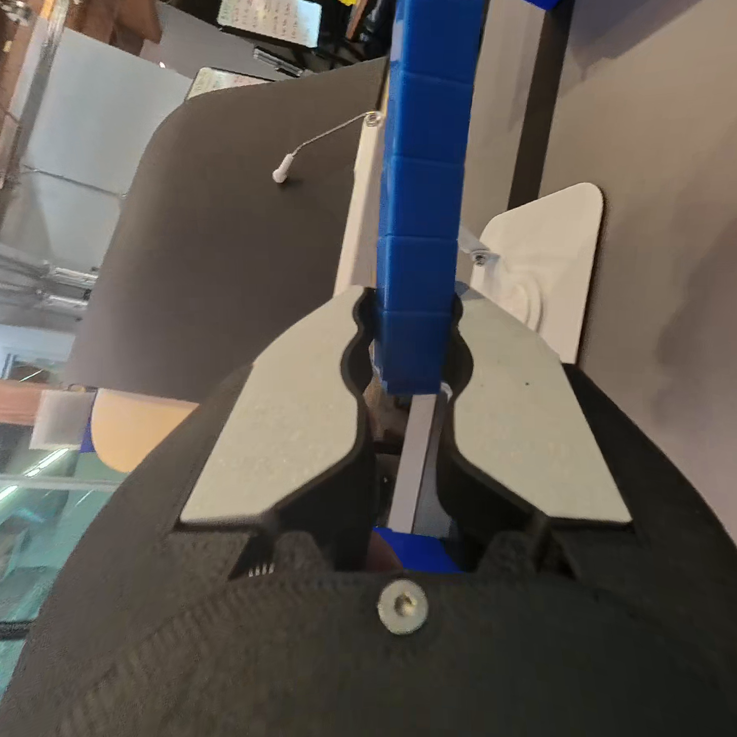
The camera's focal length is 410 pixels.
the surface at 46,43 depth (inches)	137
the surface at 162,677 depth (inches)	2
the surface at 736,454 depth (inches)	8
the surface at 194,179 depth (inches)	15
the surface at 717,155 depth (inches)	8
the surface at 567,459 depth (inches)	3
